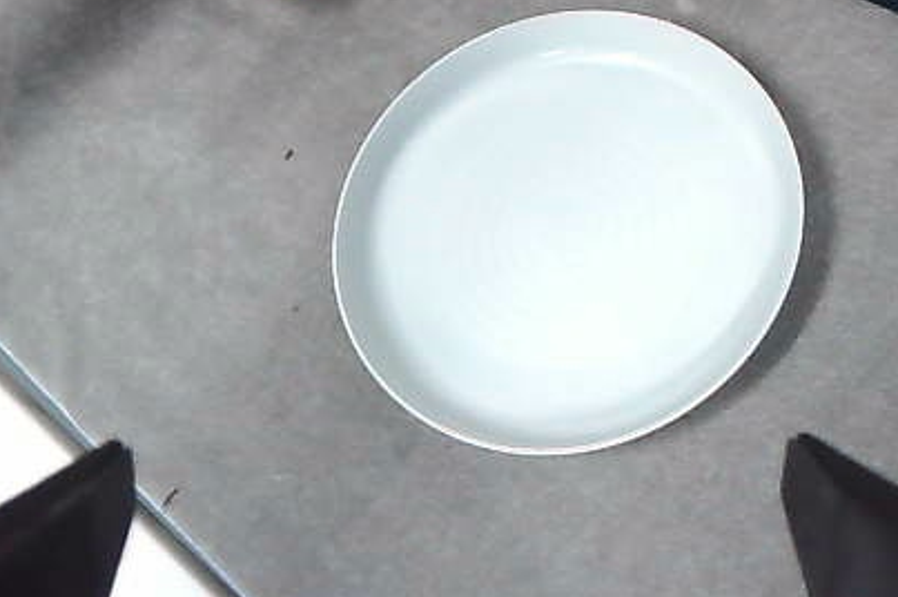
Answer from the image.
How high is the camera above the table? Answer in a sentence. It's 36 cm up.
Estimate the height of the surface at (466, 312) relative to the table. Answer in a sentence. Its height is 0 cm.
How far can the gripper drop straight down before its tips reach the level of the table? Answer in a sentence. The tips are 24 cm up.
